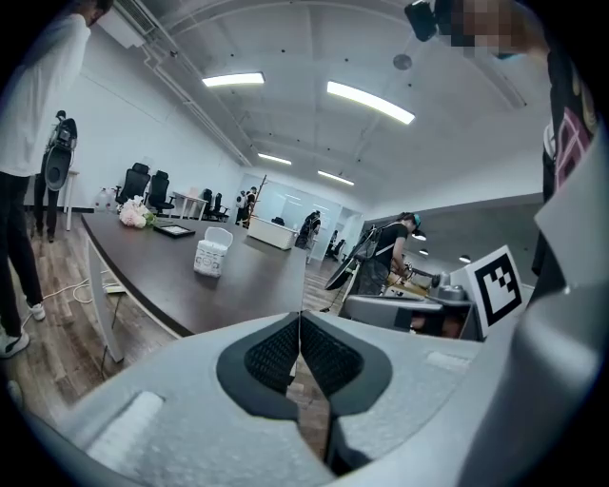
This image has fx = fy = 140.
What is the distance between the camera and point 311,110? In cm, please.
Point 311,110 sits about 279.9 centimeters away.

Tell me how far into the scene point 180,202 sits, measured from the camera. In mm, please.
About 3062 millimeters from the camera.

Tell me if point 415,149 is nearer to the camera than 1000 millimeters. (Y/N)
N

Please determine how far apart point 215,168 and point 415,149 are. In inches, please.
Approximately 225.9 inches.

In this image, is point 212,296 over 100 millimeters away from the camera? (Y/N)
Y

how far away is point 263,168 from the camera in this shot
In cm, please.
Around 542.3 centimeters.

